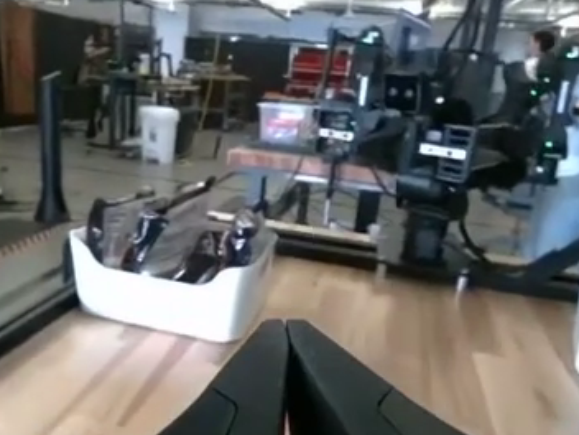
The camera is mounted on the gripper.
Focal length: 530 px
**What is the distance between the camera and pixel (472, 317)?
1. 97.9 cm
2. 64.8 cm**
2. 64.8 cm

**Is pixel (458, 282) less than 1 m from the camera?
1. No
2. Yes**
2. Yes

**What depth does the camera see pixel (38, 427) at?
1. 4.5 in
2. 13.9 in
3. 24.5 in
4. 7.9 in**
2. 13.9 in

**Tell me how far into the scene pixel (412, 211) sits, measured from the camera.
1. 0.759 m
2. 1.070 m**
1. 0.759 m

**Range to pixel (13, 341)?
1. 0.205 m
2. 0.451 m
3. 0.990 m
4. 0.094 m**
2. 0.451 m

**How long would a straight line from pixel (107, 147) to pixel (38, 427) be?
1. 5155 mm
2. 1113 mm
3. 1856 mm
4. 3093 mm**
1. 5155 mm

